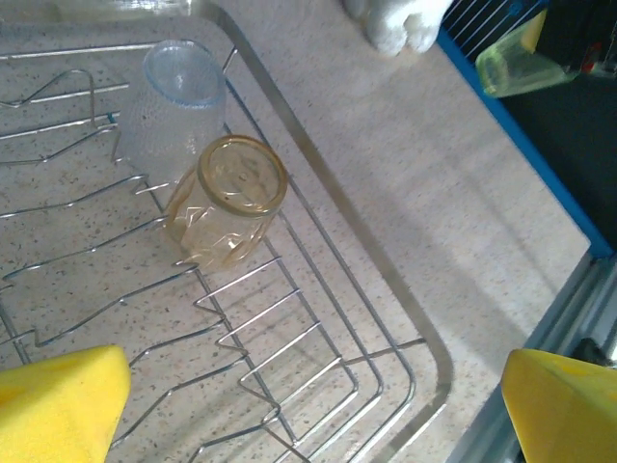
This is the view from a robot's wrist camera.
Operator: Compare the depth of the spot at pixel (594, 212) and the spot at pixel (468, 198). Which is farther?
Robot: spot at pixel (594, 212)
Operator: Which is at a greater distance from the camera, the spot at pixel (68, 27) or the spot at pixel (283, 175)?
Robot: spot at pixel (68, 27)
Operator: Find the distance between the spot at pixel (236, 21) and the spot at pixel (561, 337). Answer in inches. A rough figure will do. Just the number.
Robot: 21
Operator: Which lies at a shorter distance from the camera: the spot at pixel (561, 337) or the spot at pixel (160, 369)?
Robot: spot at pixel (160, 369)
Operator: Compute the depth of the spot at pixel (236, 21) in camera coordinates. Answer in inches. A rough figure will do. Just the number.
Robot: 17
